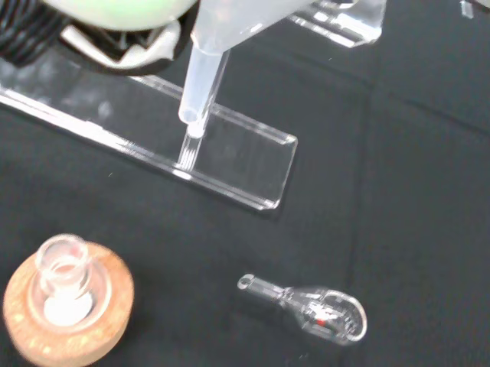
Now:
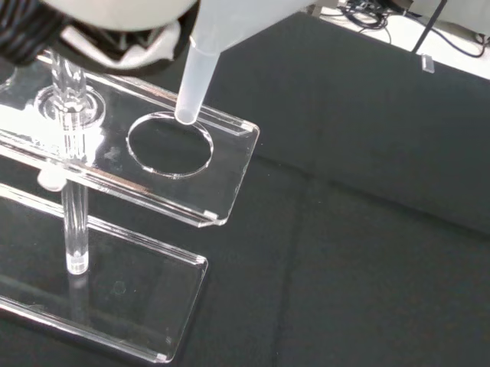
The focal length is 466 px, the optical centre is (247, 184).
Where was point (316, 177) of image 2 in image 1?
[377, 87]
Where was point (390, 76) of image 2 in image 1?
[434, 14]
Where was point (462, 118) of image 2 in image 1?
out of view
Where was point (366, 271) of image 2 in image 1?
[425, 161]
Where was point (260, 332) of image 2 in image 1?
[343, 195]
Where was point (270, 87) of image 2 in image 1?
hidden
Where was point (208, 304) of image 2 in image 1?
[299, 171]
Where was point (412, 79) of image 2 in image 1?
[452, 18]
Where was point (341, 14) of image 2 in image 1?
out of view
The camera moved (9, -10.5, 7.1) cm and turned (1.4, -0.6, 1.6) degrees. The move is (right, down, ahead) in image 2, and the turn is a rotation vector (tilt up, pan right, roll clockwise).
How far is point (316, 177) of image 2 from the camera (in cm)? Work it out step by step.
In image 1: (377, 87)
Lens distortion: small
With the camera's turn undone = (377, 87) rotated by (-1.4, 0.6, -1.6) degrees = (379, 95)
Shift in y = 95 − 177 = -82 px
Pixels from centre = 95 − 184 = -89 px
Depth = (focal length × move down − pixels from centre × move ahead) / shift = (466 × (-10.5) − (-89) × 7.1) / (-82) = (-4893 − (-631.9)) / (-82) = -4261.1 / (-82) = 52.0 cm
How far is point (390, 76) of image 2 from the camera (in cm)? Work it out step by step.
In image 1: (434, 14)
Lens distortion: small
With the camera's turn undone = (434, 14) rotated by (-1.4, 0.6, -1.6) degrees = (433, 21)
Shift in y = 21 − 76 = -55 px
Pixels from centre = 21 − 184 = -163 px
Depth = (focal length × move down − pixels from centre × move ahead) / shift = (466 × (-10.5) − (-163) × 7.1) / (-55) = (-4893 − (-1157.3)) / (-55) = -3735.7 / (-55) = 67.9 cm
